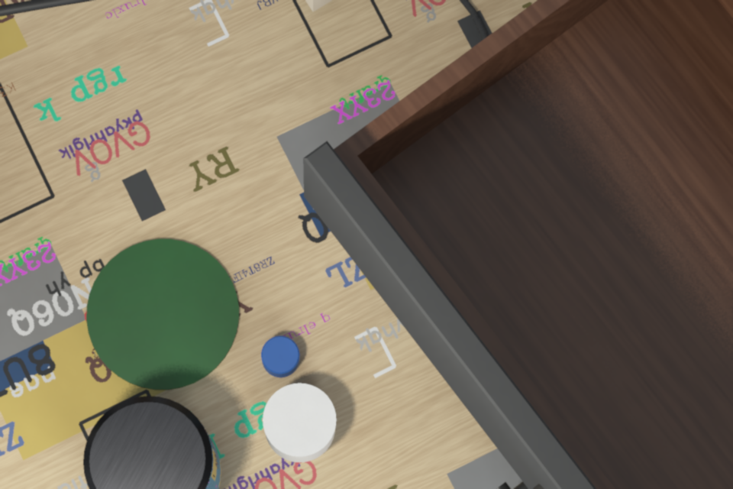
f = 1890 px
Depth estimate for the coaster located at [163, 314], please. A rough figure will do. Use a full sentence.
In camera coordinates, the coaster located at [163, 314] has a depth of 1204 mm.
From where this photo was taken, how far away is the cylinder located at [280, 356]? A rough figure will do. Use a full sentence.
The range from the camera to the cylinder located at [280, 356] is 1184 mm.
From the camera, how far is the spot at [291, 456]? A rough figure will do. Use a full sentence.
The distance between the lens and the spot at [291, 456] is 1155 mm.
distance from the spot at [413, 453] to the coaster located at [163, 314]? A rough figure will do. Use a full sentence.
From the spot at [413, 453] to the coaster located at [163, 314] it is 182 mm.
